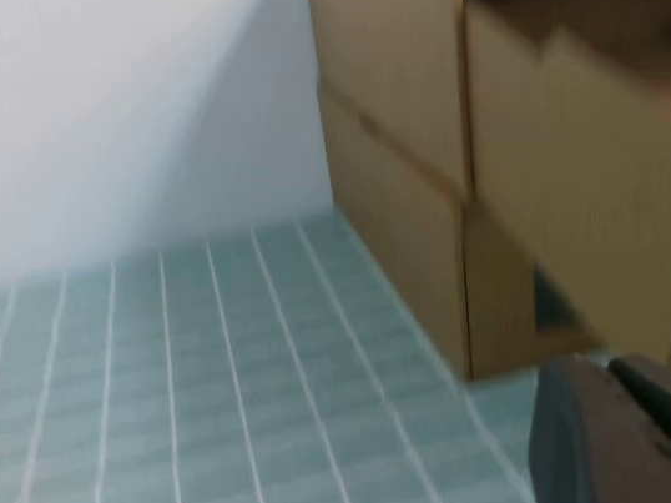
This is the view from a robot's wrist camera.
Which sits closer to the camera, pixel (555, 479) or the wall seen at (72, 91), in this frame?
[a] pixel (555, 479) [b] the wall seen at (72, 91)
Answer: [a]
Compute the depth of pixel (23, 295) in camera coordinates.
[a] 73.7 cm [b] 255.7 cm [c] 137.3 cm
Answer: [a]
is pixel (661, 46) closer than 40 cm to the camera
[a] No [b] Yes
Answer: [a]
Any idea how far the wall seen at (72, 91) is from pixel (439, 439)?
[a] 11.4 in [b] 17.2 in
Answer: [b]
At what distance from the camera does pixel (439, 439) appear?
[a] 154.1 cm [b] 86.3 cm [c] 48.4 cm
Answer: [c]
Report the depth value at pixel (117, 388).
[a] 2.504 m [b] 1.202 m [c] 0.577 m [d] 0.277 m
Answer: [c]
